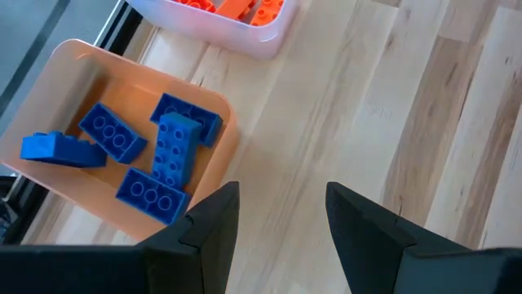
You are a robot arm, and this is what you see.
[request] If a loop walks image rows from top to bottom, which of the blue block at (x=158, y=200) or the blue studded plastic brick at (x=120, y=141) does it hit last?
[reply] The blue block.
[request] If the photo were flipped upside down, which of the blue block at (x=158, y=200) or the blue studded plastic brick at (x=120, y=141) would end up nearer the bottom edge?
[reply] The blue studded plastic brick.
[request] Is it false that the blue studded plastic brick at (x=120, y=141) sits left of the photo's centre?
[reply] No.
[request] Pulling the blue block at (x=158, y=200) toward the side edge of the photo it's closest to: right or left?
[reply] Left.
